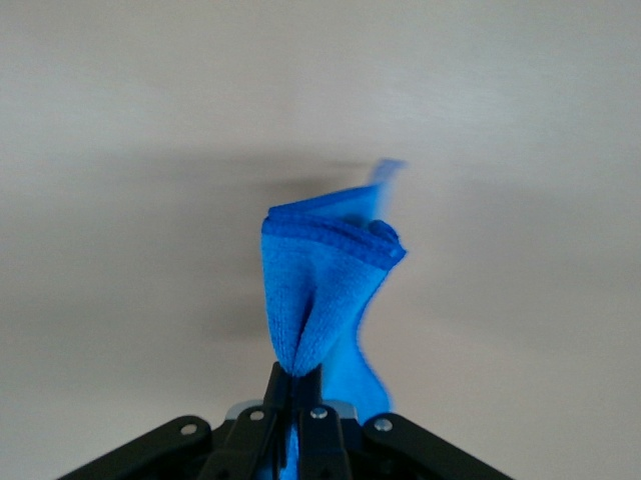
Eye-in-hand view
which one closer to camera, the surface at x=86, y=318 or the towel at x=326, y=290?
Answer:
The towel at x=326, y=290
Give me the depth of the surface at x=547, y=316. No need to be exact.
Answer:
15 inches
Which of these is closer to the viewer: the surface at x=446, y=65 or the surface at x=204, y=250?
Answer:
The surface at x=446, y=65
